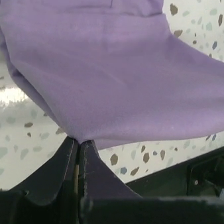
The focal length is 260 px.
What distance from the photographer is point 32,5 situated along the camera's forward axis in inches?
10.15

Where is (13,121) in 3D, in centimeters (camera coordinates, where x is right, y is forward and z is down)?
(-11.2, 28.8, 1.0)

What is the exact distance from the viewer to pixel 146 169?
0.456m

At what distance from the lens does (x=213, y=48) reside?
47.9cm

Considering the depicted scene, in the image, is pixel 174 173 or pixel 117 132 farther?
pixel 174 173

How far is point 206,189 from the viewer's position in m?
0.578

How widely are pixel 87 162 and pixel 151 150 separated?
362 mm

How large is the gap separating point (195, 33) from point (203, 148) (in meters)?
0.239

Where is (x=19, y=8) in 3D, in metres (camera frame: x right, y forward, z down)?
(-0.094, 0.249, -0.104)

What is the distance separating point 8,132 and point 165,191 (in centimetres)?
33.2

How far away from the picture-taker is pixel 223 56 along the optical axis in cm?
50.7

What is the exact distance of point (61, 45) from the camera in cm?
27.5

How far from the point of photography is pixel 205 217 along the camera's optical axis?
1.33 inches

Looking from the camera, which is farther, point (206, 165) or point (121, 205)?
point (206, 165)

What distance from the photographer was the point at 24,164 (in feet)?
1.023

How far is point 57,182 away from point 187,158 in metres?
0.477

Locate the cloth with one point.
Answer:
(110, 61)

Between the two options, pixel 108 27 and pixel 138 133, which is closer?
pixel 138 133
